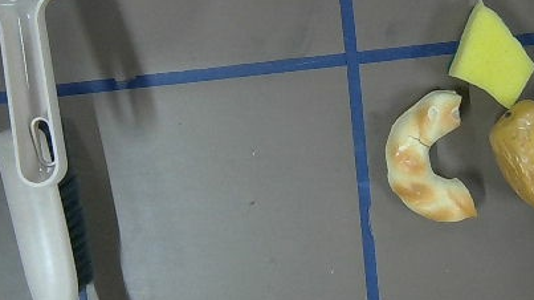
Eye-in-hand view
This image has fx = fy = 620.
Question: The dustpan handle located at <27, 59>: how wide?
a) 5.0 centimeters
b) 3.0 centimeters
c) 8.4 centimeters
Answer: b

Question: Report the longest visible dimension of the dustpan handle located at <27, 59>.
a) 7.4 centimeters
b) 12.6 centimeters
Answer: b

Question: Can you tell how far the dustpan handle located at <27, 59> is from the camera?
a) 41.7 centimeters
b) 25.0 centimeters
Answer: a

Question: Not the pixel distance, the real one: how far is the dustpan handle located at <27, 59> from the brush handle located at <36, 207>?
a) 10.9 centimeters
b) 22.5 centimeters
Answer: a

